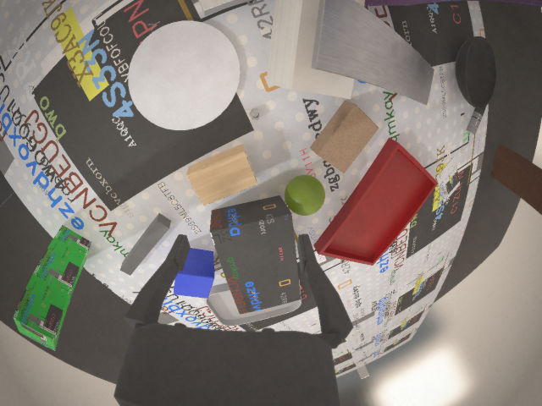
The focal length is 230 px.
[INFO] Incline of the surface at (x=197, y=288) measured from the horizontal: 0 degrees
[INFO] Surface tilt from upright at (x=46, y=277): 0 degrees
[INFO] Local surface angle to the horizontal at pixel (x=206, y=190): 0 degrees
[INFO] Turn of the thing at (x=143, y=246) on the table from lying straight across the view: 42 degrees
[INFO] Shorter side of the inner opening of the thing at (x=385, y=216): 0.120m
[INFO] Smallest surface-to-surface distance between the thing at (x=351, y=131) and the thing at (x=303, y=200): 0.020m
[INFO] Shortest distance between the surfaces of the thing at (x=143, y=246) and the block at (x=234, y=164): 0.052m
